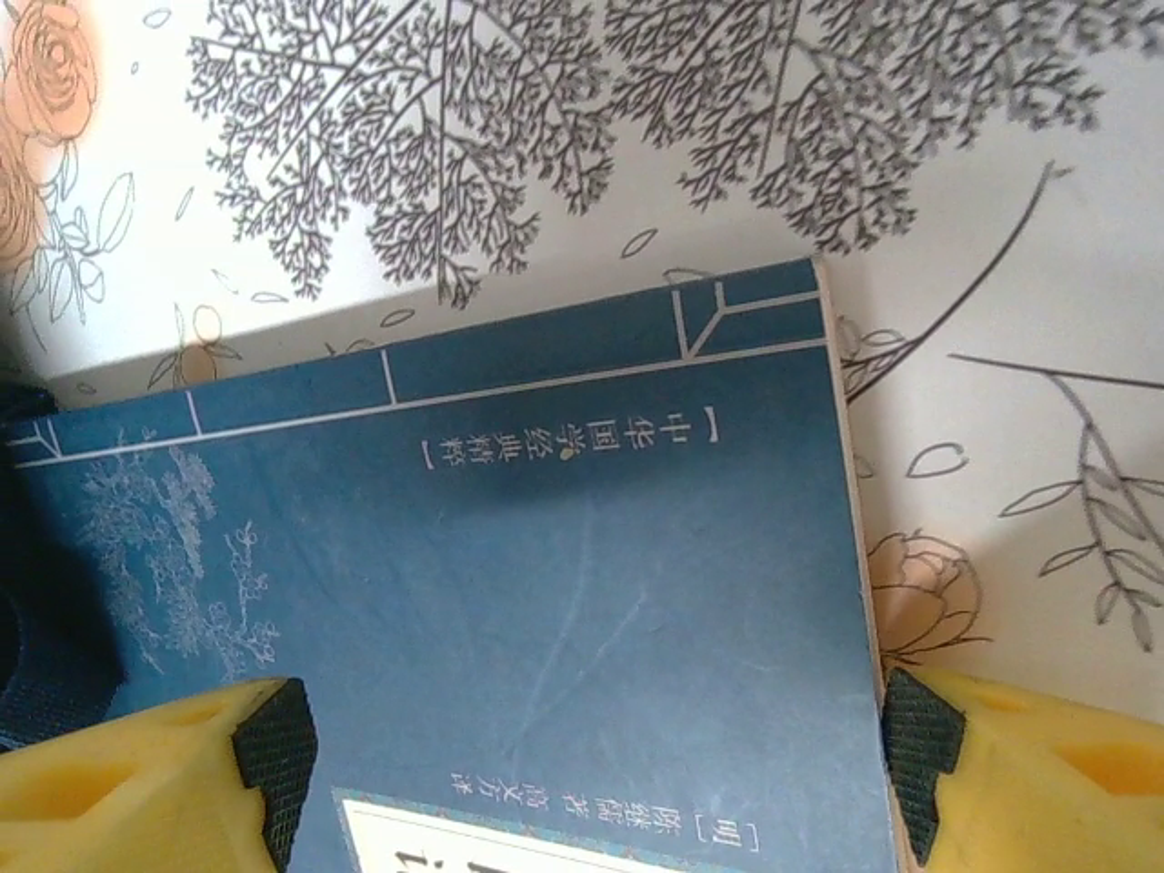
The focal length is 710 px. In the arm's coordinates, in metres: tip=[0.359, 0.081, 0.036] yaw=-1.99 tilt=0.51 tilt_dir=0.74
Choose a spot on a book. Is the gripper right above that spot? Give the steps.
Book: pixel (546, 582)
Spot straight below the gripper: (639, 654)
Offset right in the picture ≈ -0.015 m
Offset up in the picture ≈ 0.009 m
Picture right, in the arm's axes = (cos(yaw), sin(yaw)) = (cos(-1.99), sin(-1.99)) = (-0.407, -0.913)
Picture up, in the arm's axes = (-sin(yaw), cos(yaw)) = (0.913, -0.407)
Move = offset right × picture right + offset up × picture up = -0.015 × (-0.407, -0.913) + 0.009 × (0.913, -0.407) = (0.014, 0.010) m
Goal = tip + move = (0.359, 0.081) + (0.014, 0.010) = (0.373, 0.091) m
Length of the move = √(0.014² + 0.010²) = 0.017 m
Lined up (within 0.02 m)? 0.017 < 0.02, so yes
